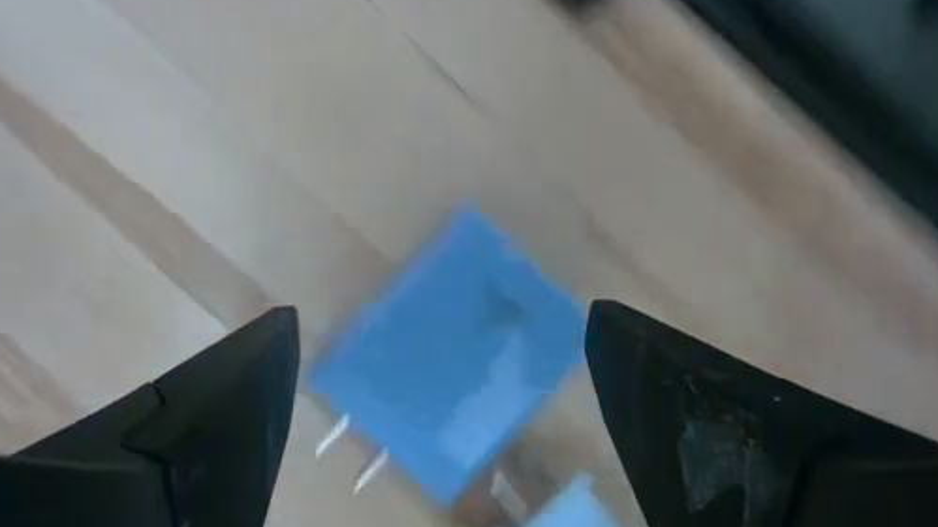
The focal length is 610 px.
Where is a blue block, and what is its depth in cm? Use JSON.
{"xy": [442, 367], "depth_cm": 14.1}
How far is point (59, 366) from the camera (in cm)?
16.9
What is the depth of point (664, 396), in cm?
8.2
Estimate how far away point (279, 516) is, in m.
0.171
